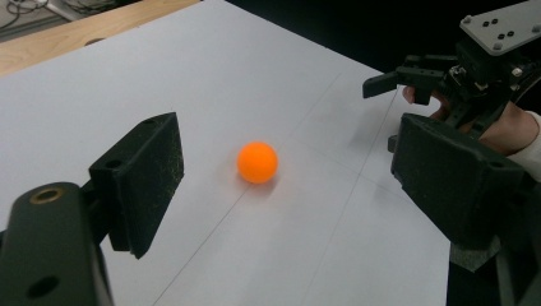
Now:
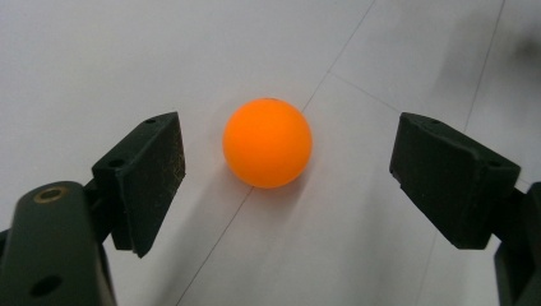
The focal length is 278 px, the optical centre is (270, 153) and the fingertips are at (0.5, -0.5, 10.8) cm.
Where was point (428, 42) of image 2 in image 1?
[346, 123]
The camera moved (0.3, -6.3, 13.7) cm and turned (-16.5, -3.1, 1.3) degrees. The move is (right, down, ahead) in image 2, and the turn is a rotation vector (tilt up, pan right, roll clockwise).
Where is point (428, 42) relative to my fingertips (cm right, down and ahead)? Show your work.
Match in image 1: (346, 123)
Lens distortion: small
With the camera's turn undone = (346, 123) rotated by (16.5, 3.1, -1.3) degrees = (368, 33)
Shift in x = 368 - 428 = -60 px
Pixels from centre = 368 - 270 = 98 px
Depth = (focal length * move right - pixels from centre * move ahead) / shift = (278 * 0.3 - 98 * 13.7) / (-60) = (83.4 - 1342.6) / (-60) = -1259.2 / (-60) = 21.0 cm
Right of the camera: about 12.1 cm
Down from the camera: about -8.5 cm
From the fingertips = (right, down, depth) - fingertips = (12.1, -8.5, 21.0) - (0.5, -0.5, 10.8) = (11.6, -8.0, 10.2) cm
Is that point where the fingertips would close? no
